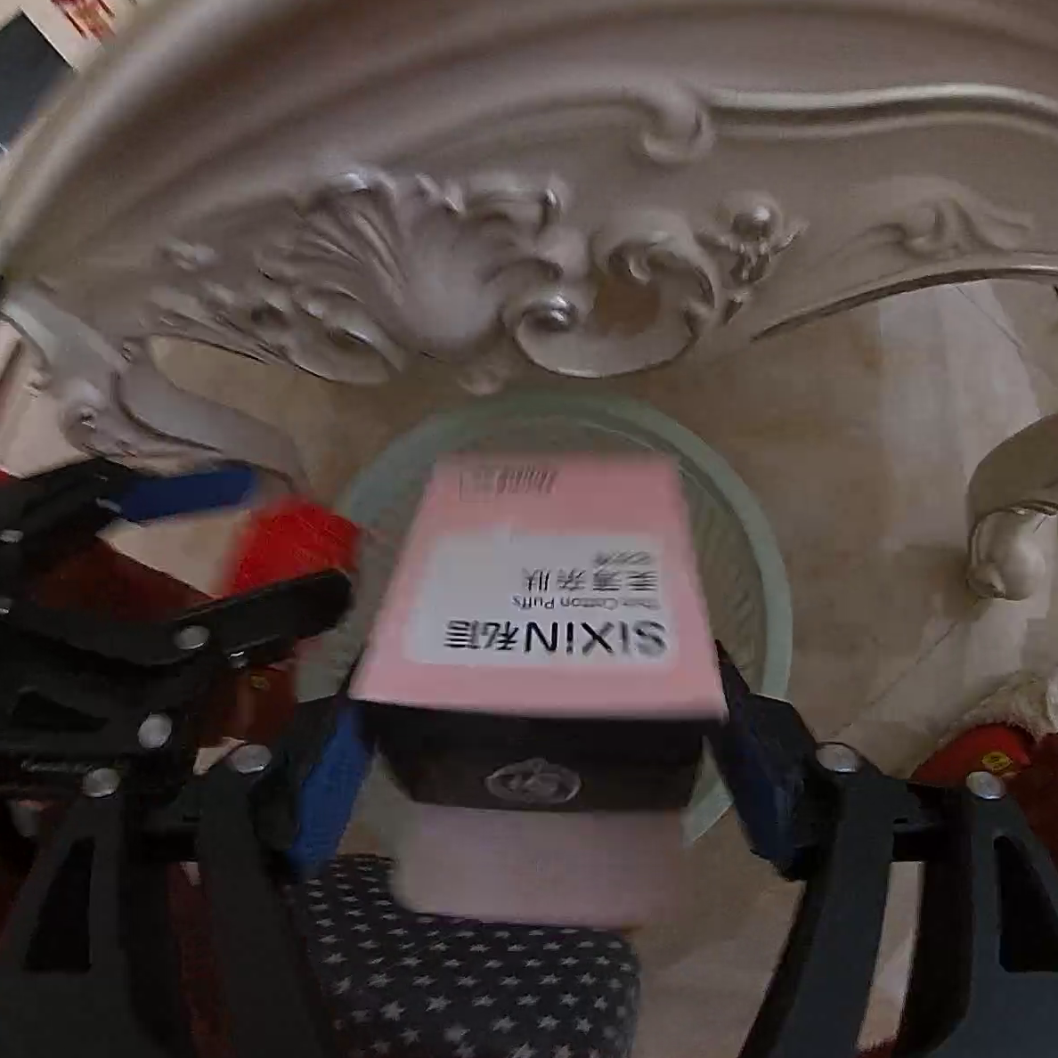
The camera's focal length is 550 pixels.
(1) Determine the physical width of the pink SiXiN cotton-puff box at pixel (544, 581). I need it in centimeters.
Solution: 6.2 cm.
(2) dist the star-patterned dark cloth at pixel (466, 975) to the pink SiXiN cotton-puff box at pixel (544, 581) (centimeters)?
Solution: 22.2 cm.
(3) distance from camera to the wrapper at pixel (297, 536) (centimeters)?
Solution: 17.6 cm.
(4) Check which of the pink SiXiN cotton-puff box at pixel (544, 581) and the star-patterned dark cloth at pixel (466, 975) is farther from the camera.
Solution: The star-patterned dark cloth.
